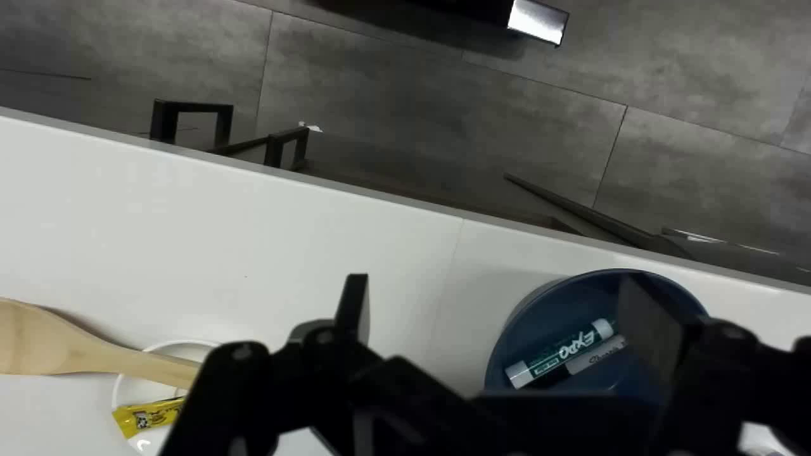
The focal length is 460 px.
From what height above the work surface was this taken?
around 14.1 in
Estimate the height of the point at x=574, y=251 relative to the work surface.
around 0.0 in
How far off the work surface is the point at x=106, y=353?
around 0.7 in
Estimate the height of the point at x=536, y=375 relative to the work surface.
around 0.9 in
